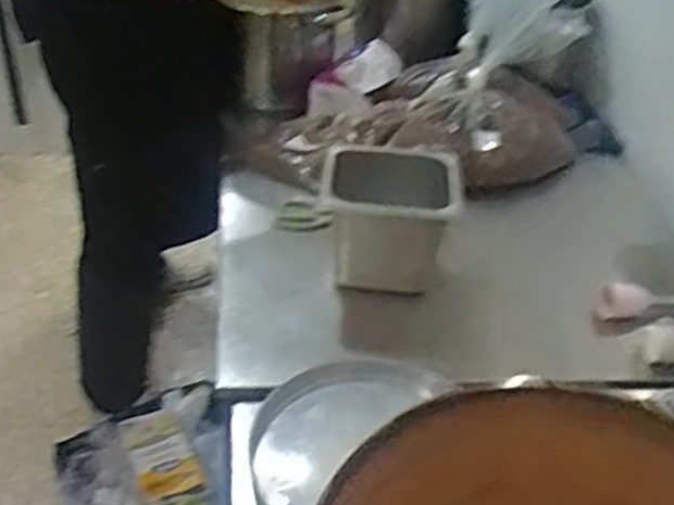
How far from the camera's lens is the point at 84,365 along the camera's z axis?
1.98m

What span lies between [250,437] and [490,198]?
617mm

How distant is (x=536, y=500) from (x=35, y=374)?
183.8 centimetres

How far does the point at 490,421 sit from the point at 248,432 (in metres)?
0.65

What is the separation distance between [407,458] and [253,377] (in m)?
0.66

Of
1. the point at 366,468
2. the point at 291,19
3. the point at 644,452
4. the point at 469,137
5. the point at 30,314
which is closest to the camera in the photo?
the point at 644,452

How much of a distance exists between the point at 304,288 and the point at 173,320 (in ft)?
3.51

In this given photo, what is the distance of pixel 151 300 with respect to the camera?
2.12m

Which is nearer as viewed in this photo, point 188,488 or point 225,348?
point 225,348

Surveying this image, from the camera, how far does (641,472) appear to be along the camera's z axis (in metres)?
0.28

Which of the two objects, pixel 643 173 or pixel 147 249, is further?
pixel 147 249

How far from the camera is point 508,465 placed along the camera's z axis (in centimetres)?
29.7

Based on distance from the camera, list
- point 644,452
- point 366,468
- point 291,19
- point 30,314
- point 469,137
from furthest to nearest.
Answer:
1. point 30,314
2. point 291,19
3. point 469,137
4. point 366,468
5. point 644,452

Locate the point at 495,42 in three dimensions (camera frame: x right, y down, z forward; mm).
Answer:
(269, -360, 1406)

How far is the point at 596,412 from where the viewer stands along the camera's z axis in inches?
11.19

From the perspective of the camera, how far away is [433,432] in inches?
11.97

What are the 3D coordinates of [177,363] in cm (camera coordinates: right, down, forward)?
(-38.9, 26.9, 197.4)

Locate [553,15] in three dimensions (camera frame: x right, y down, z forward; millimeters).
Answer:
(355, -391, 1359)

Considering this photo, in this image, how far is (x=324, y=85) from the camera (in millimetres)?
1427

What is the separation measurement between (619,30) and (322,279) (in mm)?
718

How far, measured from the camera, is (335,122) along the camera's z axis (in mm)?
1369

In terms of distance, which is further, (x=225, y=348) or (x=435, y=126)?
(x=435, y=126)

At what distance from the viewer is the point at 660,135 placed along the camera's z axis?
4.562ft
